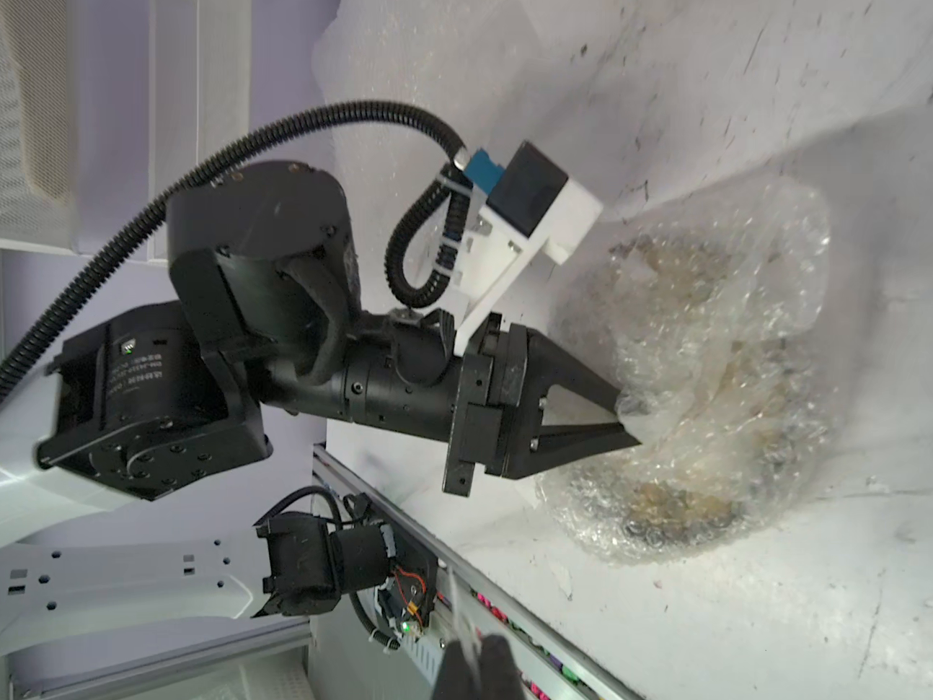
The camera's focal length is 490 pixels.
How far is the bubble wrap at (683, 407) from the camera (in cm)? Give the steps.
Real size ≈ 17.0 cm
Endpoints: (680, 200), (686, 554)
Apparent size = √((686 - 680)² + (554 - 200)²) = 354 px
Distance = focal length · real size / apparent size = 490 · 17.0 / 354 = 23.5 cm
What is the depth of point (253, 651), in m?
0.787
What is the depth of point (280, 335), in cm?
21.3
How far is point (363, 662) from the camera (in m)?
0.634
